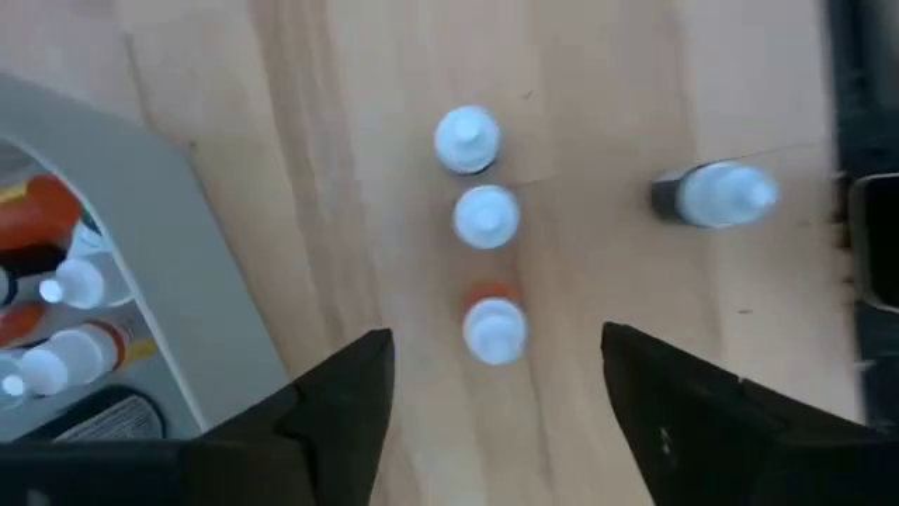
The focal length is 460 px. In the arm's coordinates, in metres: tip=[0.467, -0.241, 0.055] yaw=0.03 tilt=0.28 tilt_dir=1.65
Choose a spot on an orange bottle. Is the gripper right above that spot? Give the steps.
Orange bottle: pixel (492, 326)
Spot straight below the gripper: (492, 327)
Error right in the image ≈ 0.001 m
Error up in the image ≈ 0.000 m
Image right, in the arm's axes = (cos(yaw), sin(yaw)) = (cos(0.03), sin(0.03)) = (1.000, 0.030)
Image up, in the arm's axes = (-sin(yaw), cos(yaw)) = (-0.030, 1.000)
Move = error right × image right + error up × image up = 0.001 × (1.000, 0.030) + 0.000 × (-0.030, 1.000) = (0.001, 0.000) m
Target = tip + move = (0.467, -0.241) + (0.001, 0.000) = (0.468, -0.241) m
Length of the move = √(0.001² + 0.000²) = 0.001 m
Lined up (within 0.02 m)? 0.001 < 0.02, so yes
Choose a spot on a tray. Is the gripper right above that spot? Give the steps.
Tray: pixel (184, 267)
Spot straight below the gripper: (492, 327)
Error right in the image ≈ -0.088 m
Error up in the image ≈ 0.016 m
Image right, in the arm's axes = (cos(yaw), sin(yaw)) = (cos(0.03), sin(0.03)) = (1.000, 0.030)
Image up, in the arm's axes = (-sin(yaw), cos(yaw)) = (-0.030, 1.000)
Move = error right × image right + error up × image up = -0.088 × (1.000, 0.030) + 0.016 × (-0.030, 1.000) = (-0.088, 0.013) m
Target = tip + move = (0.467, -0.241) + (-0.088, 0.013) = (0.379, -0.228) m
Length of the move = √((-0.088)² + 0.013²) = 0.089 m
Lined up (within 0.02 m)? 0.089 ≥ 0.02, so no
